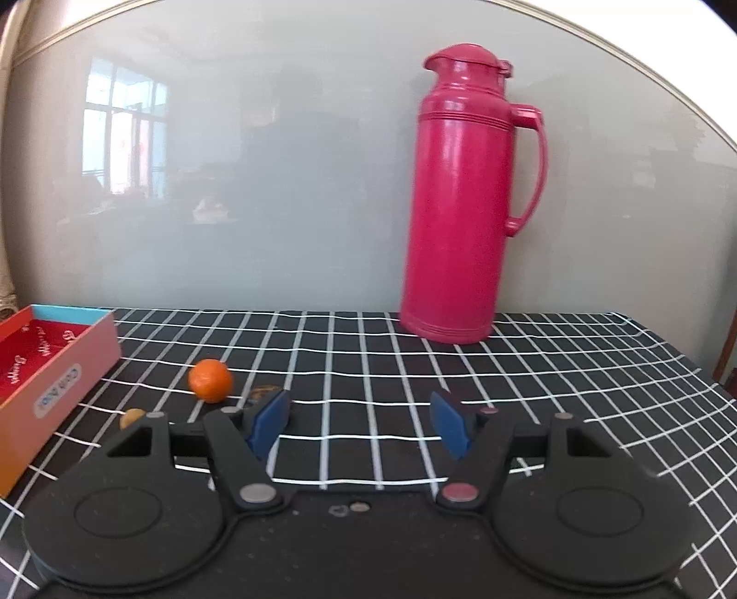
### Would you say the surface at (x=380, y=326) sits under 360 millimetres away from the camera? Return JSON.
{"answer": false}

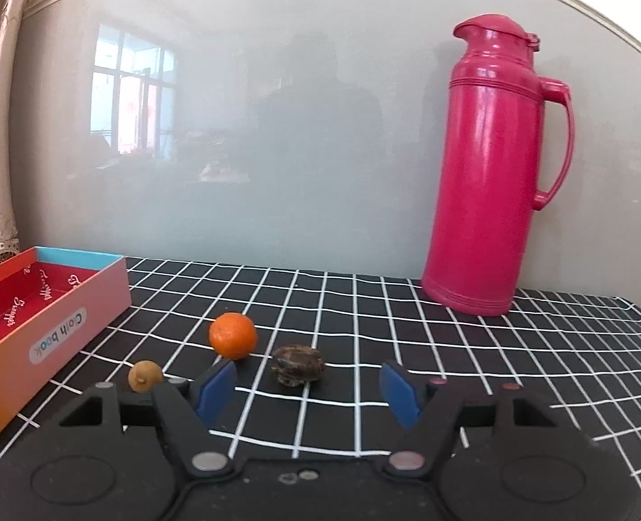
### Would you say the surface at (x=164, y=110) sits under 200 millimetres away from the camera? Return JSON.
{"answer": false}

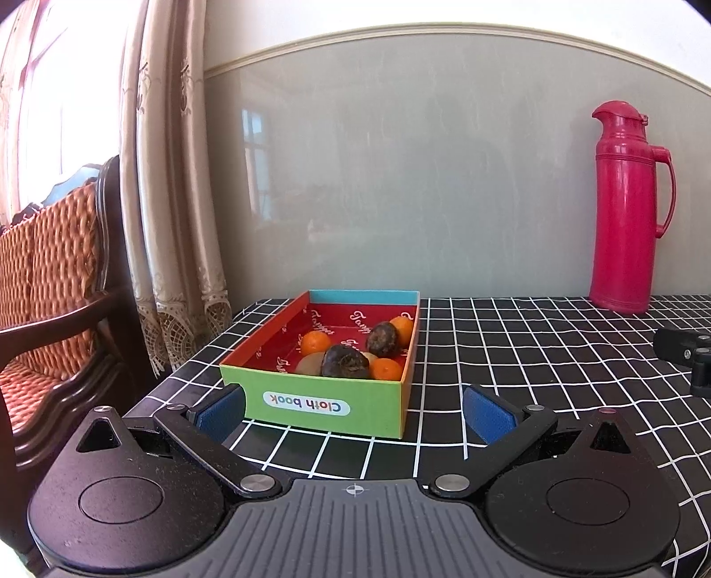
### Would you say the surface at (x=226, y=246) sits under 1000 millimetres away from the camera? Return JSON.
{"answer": true}

